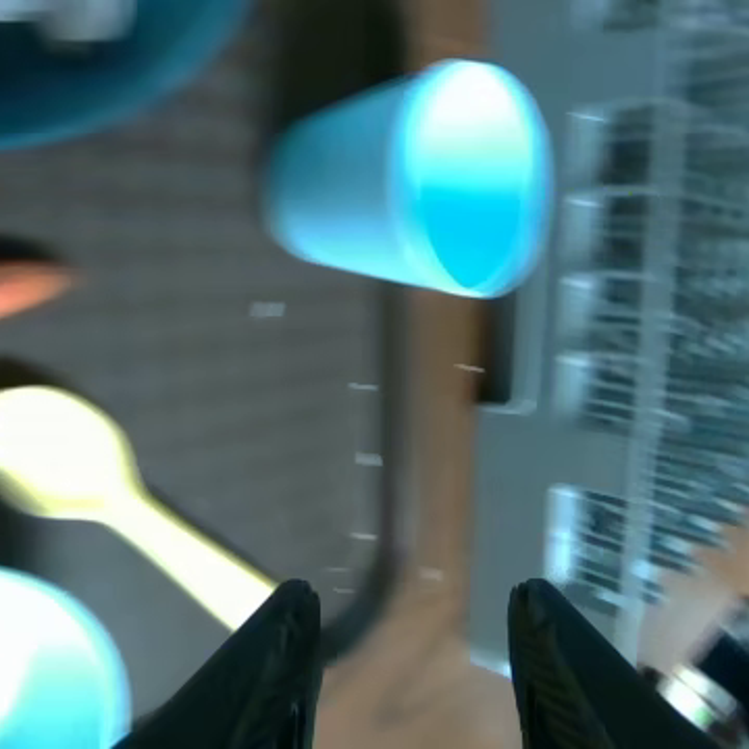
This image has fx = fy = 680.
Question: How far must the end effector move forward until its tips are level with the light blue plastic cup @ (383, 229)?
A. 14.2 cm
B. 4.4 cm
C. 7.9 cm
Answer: A

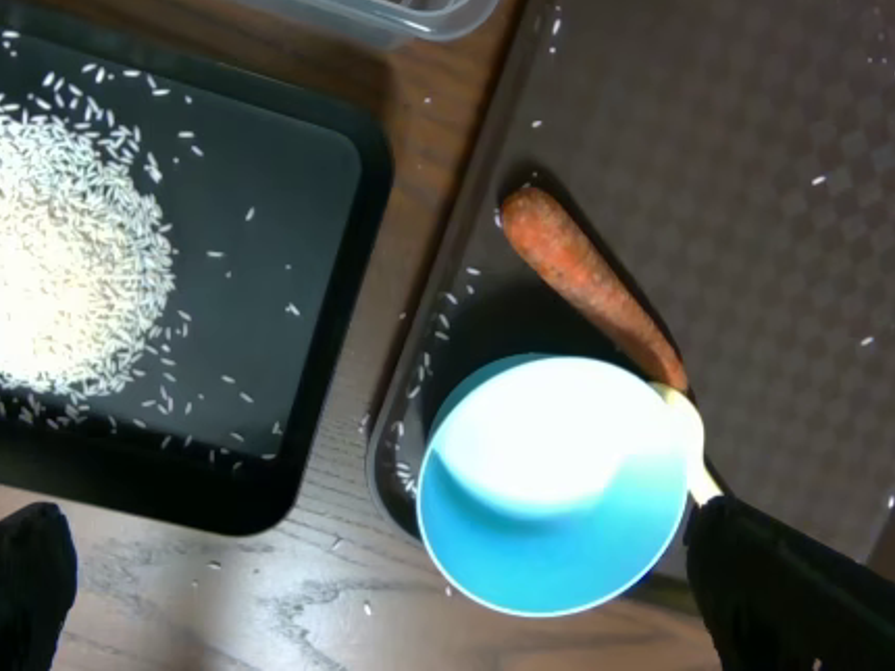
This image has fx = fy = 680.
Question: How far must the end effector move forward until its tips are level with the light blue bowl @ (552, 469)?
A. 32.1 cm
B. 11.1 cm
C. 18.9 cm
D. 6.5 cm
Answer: C

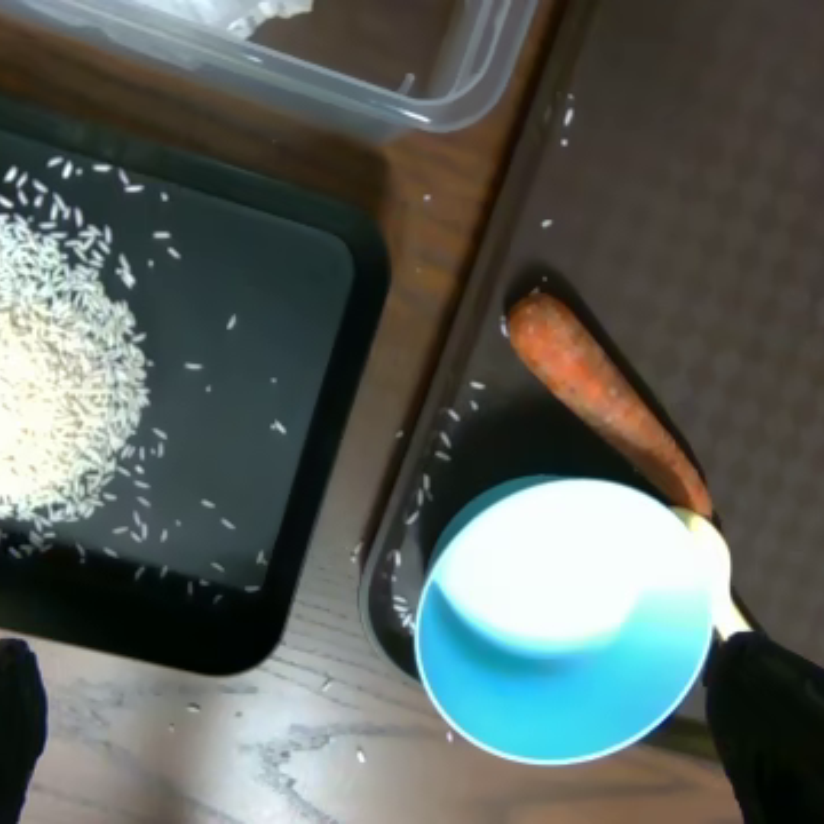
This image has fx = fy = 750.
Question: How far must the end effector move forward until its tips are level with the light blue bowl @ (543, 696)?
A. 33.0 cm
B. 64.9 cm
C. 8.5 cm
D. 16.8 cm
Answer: D

